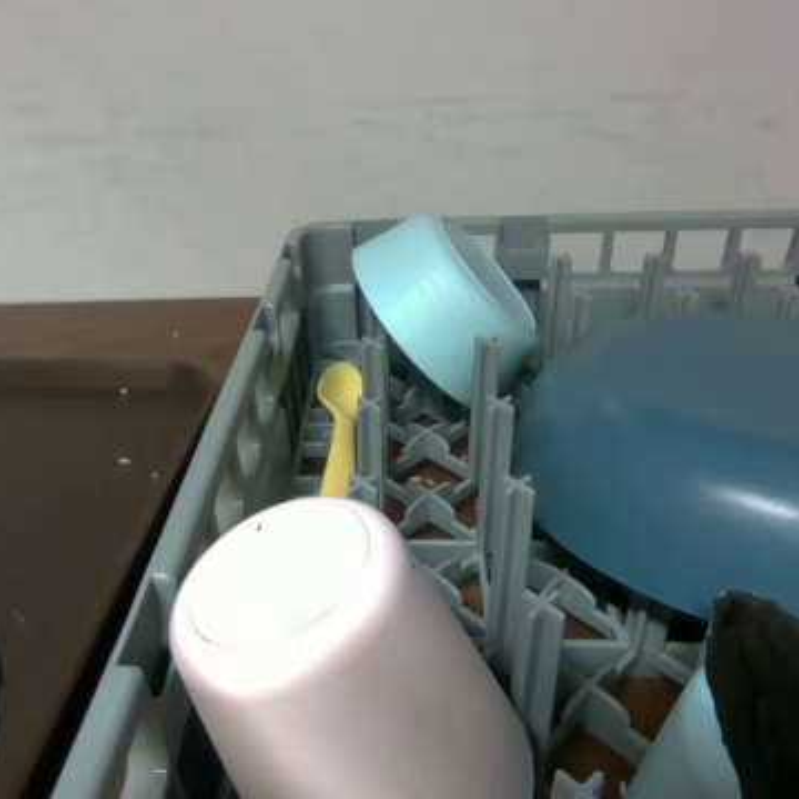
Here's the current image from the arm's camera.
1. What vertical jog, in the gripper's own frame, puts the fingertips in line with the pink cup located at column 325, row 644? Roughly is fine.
down: 3 cm
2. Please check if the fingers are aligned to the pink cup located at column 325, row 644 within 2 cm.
nope
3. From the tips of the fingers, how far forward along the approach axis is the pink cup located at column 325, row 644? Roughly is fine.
4 cm
